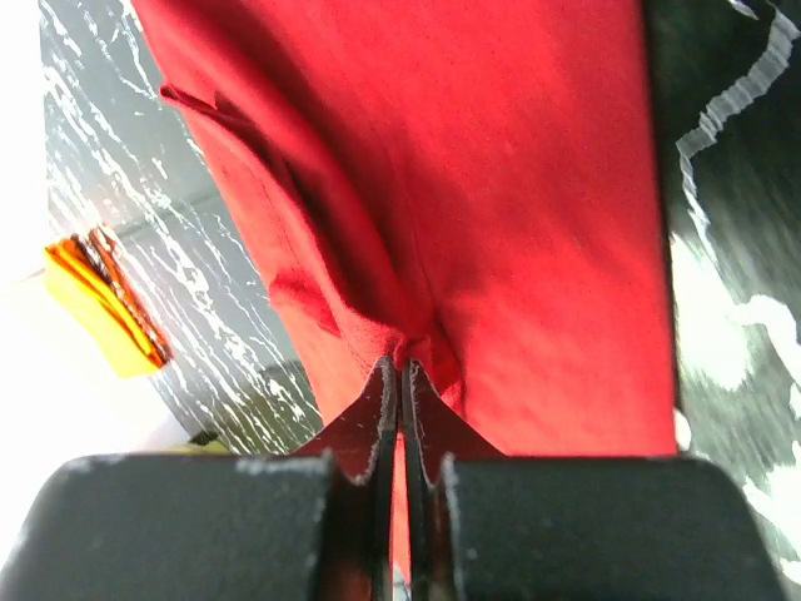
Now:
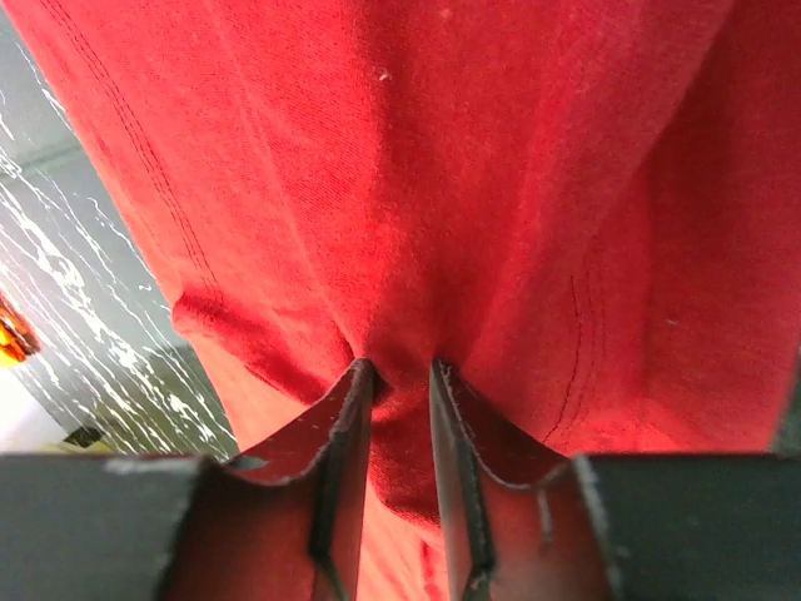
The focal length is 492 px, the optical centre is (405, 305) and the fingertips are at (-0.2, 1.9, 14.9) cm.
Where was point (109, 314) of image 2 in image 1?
[225, 312]
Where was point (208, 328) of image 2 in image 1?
[293, 298]
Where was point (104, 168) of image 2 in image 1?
[224, 187]
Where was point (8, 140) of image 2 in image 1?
[163, 180]
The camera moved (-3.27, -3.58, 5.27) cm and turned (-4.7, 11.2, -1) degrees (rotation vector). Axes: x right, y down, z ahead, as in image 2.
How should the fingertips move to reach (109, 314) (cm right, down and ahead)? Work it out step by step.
Match in image 1: (225, 312)
Lens distortion: small
Corrected for the turn = (225, 312) rotated by (4.7, -11.2, 1) degrees = (105, 266)
Disparity in y = 266 - 314 = -48 px
Pixels from centre = 266 - 305 = -39 px
Depth = (focal length * move down - pixels from centre * move ahead) / disparity = (492 * (-3.58) - (-39) * 5.27) / (-48) = (-1761.36 - (-205.53)) / (-48) = -1555.83 / (-48) = 32.4 cm
Right of the camera: about -19.8 cm
Down from the camera: about 0.6 cm
From the fingertips = (right, down, depth) - fingertips = (-19.8, 0.6, 32.4) - (-0.2, 1.9, 14.9) = (-19.6, -1.3, 17.5) cm
Between the fingers? no
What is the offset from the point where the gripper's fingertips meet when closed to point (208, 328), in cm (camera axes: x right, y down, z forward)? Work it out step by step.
Match in image 1: (293, 298)
Lens distortion: small
Corrected for the turn = (293, 298) rotated by (4.7, -11.2, 1) degrees = (185, 253)
Disparity in y = 253 - 328 = -75 px
Pixels from centre = 253 - 305 = -52 px
Depth = (focal length * move down - pixels from centre * move ahead) / disparity = (492 * (-3.58) - (-52) * 5.27) / (-75) = (-1761.36 - (-274.04)) / (-75) = -1487.32 / (-75) = 19.8 cm
Right of the camera = (x - centre x) * depth / focal length = (208 - 405) * 19.8 / 492 = -7.9 cm
Down from the camera = (y - centre y) * depth / focal length = (328 - 305) * 19.8 / 492 = 0.9 cm
From the fingertips = (right, down, depth) - fingertips = (-7.9, 0.9, 19.8) - (-0.2, 1.9, 14.9) = (-7.7, -1.0, 4.9) cm
Between the fingers? no
